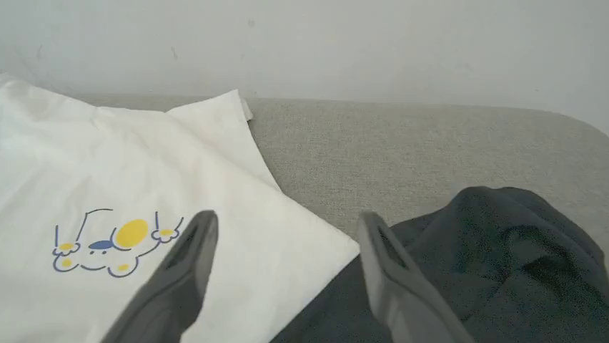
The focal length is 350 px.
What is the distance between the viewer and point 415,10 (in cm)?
47.5

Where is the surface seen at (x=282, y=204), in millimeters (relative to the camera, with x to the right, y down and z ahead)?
(-17, 25, 270)

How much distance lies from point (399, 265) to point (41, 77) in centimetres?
71.0

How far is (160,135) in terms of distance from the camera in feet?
1.08

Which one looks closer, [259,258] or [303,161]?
[259,258]

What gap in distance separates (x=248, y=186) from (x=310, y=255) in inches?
3.01

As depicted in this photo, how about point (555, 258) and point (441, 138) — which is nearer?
point (555, 258)

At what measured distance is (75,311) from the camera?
0.21m

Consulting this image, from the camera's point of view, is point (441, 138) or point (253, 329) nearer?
point (253, 329)

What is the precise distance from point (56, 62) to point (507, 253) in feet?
2.22

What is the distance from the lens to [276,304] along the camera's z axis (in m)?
0.22

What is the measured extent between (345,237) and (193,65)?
41.7cm

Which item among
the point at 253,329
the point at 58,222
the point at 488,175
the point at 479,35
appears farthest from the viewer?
the point at 479,35

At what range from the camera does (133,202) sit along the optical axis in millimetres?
276

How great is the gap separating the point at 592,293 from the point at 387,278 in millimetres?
225

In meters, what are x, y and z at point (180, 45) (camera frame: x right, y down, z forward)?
(-0.189, -0.192, 0.529)

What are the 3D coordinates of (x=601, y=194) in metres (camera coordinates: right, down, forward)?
(0.267, 0.021, 0.321)

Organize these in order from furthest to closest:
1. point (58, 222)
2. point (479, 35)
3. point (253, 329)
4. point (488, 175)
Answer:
point (479, 35)
point (488, 175)
point (58, 222)
point (253, 329)

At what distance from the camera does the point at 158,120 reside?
0.35m

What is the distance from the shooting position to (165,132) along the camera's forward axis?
13.08 inches

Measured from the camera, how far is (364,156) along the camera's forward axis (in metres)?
0.34

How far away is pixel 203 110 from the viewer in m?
0.37

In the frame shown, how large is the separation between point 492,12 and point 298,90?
0.28 metres
